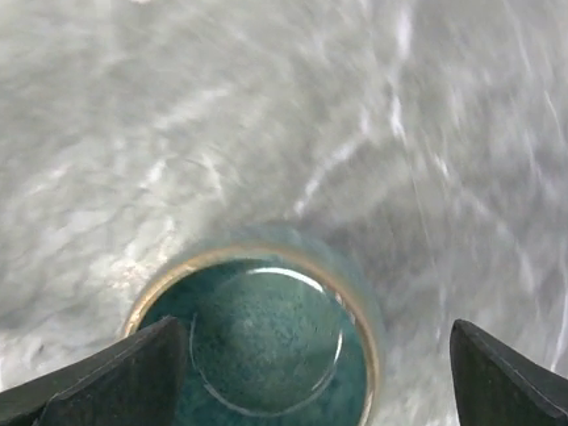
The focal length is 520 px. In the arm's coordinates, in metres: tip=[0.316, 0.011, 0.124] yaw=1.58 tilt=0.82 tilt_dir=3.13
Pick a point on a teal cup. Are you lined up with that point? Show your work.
Teal cup: pixel (279, 314)
Where the gripper would land if it went straight down: (320, 306)
Offset right in the picture: about -0.016 m
Offset up in the picture: about -0.003 m
Picture right, in the arm's axes = (cos(yaw), sin(yaw)) = (cos(1.58), sin(1.58)) = (-0.009, 1.000)
Picture up, in the arm's axes = (-sin(yaw), cos(yaw)) = (-1.000, -0.009)
Move = offset right * picture right + offset up * picture up = -0.016 * (-0.009, 1.000) + (-0.003) * (-1.000, -0.009) = (0.003, -0.016) m
Goal = tip + move = (0.316, 0.011) + (0.003, -0.016) = (0.319, -0.005) m
Distance to move = sqrt(0.003^2 + (-0.016)^2) = 0.016 m
Lined up (within 0.02 m)? 0.016 < 0.02, so yes
